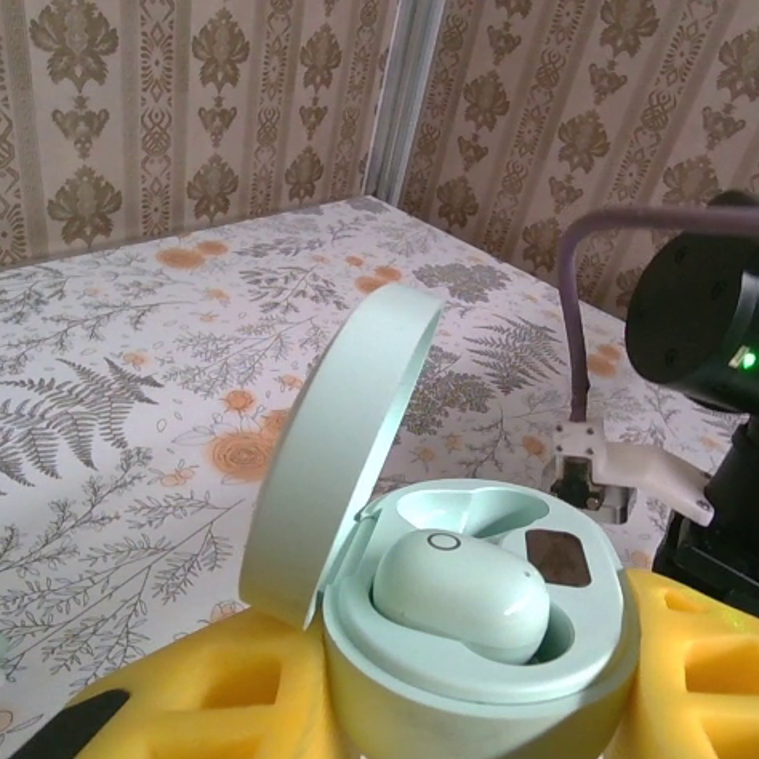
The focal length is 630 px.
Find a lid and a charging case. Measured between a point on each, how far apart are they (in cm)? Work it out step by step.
Lid: pixel (341, 465), depth: about 6.2 cm
Charging case: pixel (485, 684), depth: about 6.2 cm
Difference in the image plane: about 2.6 cm
Depth difference = 6.2 - 6.2 = 0.0 cm
Straight-line distance = sqrt(difference in the image plane^2 + depth difference^2) = sqrt(2.6^2 + 0.0^2) = 2.6 cm
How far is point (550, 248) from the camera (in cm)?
82.5
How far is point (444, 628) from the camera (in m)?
0.068
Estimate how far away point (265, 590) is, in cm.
6.9
